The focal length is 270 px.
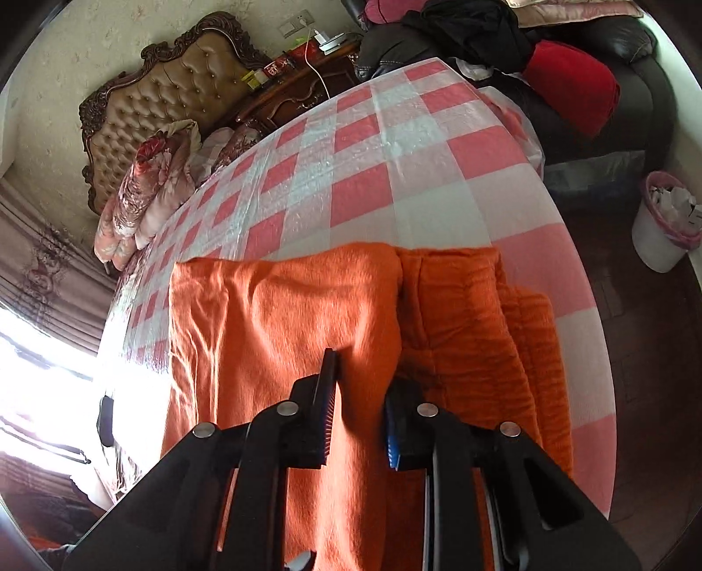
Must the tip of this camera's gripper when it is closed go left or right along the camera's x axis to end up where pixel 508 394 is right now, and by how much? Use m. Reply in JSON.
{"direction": "right", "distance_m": 0.061}

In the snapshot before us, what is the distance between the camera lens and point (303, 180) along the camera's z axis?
27.3 centimetres

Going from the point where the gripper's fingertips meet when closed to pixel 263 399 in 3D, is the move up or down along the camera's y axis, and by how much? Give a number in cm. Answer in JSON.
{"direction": "down", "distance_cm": 2.5}

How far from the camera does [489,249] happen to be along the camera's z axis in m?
0.125

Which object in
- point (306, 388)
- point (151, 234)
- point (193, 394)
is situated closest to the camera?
point (306, 388)

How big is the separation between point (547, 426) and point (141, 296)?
0.715m

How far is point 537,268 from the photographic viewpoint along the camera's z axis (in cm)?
12.0

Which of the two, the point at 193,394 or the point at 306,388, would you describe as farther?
the point at 193,394

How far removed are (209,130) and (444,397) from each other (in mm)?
1724

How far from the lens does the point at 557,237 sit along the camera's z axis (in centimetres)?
11.9

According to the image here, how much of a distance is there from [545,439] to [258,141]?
125.3 cm

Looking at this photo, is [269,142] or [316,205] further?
[269,142]

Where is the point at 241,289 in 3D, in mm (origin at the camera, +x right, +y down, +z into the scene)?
(-76, -2, 174)

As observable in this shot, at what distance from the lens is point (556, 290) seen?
0.110 metres

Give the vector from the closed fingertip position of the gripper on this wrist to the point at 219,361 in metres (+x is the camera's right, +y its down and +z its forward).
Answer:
(-0.091, 0.009, 0.033)

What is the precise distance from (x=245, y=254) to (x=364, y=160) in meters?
0.154

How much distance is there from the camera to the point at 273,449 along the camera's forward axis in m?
0.057

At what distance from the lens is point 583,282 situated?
10.3 cm

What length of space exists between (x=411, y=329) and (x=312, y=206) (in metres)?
0.170

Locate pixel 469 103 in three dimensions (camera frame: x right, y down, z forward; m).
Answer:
(0.113, -0.184, 0.199)

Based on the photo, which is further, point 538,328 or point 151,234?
point 151,234

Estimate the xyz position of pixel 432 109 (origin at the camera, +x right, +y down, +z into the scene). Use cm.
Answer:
(8.0, -18.5, 22.0)

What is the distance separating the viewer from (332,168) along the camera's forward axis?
255 millimetres

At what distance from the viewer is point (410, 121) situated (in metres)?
0.228

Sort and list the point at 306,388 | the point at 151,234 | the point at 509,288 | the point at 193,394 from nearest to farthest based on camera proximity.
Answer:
the point at 306,388
the point at 509,288
the point at 193,394
the point at 151,234

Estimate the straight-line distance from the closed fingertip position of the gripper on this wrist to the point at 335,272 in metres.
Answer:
0.048

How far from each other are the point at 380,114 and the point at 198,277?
0.843 feet
